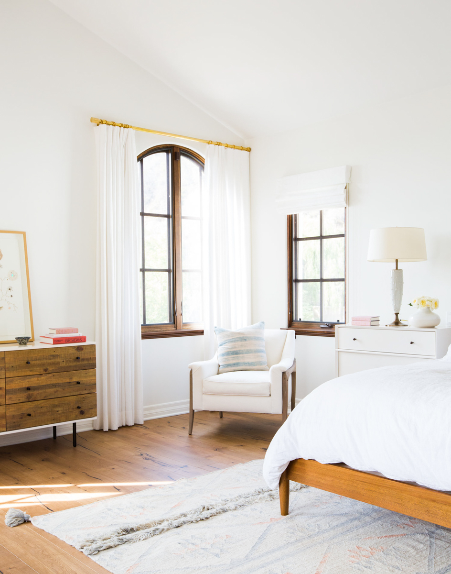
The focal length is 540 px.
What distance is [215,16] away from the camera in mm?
3764

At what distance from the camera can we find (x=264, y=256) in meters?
5.23

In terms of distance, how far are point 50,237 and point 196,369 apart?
150 centimetres

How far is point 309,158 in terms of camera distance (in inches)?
190

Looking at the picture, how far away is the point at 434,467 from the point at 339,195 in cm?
299

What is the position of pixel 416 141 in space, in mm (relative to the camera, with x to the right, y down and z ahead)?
(1444, -1094, 4070)

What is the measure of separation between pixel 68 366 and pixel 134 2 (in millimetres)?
2605

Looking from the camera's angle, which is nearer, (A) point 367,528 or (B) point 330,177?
(A) point 367,528

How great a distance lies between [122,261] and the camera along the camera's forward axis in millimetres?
4391

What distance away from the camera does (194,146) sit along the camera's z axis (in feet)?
16.6

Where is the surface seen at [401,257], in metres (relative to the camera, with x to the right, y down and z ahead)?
(1.22, -0.21, 3.76)

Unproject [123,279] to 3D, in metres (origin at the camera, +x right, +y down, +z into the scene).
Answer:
(-0.83, -0.06, 4.39)

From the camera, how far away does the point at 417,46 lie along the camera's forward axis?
11.6 ft

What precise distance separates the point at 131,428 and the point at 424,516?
279 cm

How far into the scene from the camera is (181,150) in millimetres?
5035

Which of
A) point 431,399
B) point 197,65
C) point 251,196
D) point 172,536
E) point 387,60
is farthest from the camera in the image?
point 251,196

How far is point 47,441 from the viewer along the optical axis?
399cm

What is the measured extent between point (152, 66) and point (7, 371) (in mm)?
2827

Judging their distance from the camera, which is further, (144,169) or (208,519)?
(144,169)

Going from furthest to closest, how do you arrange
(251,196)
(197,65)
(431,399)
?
1. (251,196)
2. (197,65)
3. (431,399)

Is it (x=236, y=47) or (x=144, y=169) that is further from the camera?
(x=144, y=169)

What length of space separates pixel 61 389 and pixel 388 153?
3.03 metres

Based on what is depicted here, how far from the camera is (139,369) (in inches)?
176
